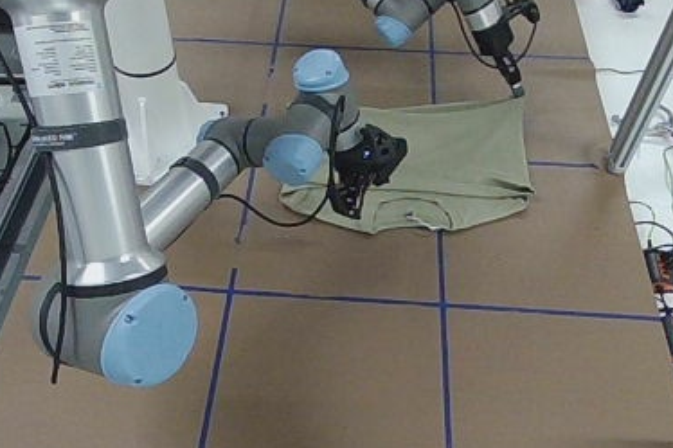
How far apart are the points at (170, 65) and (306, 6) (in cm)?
69.0
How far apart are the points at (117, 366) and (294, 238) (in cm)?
68.6
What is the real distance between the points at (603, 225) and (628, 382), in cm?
36.4
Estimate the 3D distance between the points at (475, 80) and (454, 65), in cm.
7.2
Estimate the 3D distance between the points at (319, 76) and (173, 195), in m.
0.267
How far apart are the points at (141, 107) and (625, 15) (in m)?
1.494
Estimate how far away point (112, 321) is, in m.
0.687
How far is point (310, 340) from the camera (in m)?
1.189
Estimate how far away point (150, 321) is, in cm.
69.4
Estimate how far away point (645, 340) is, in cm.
118.8
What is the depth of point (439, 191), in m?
1.398
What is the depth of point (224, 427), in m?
1.092
